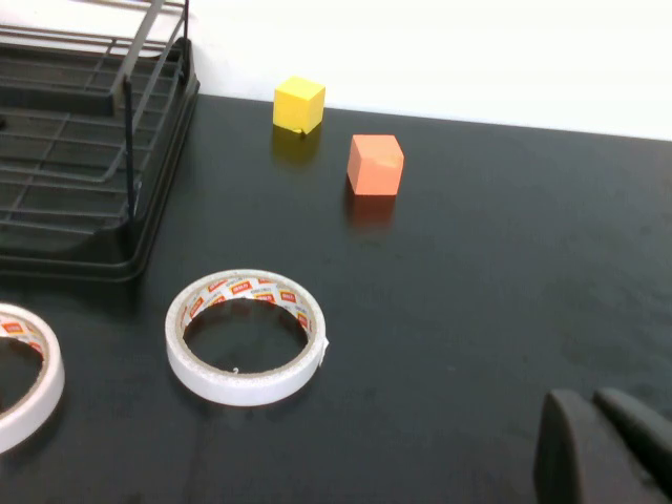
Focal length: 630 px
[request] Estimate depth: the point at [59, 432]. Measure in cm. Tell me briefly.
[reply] I'd say 34.1 cm.
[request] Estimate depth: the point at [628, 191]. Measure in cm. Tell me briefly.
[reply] I'd say 61.9 cm.
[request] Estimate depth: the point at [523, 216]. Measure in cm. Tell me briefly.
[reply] I'd say 56.1 cm.
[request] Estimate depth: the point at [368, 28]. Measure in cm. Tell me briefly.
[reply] I'd say 62.3 cm.
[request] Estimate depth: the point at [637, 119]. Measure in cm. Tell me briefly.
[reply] I'd say 70.2 cm.
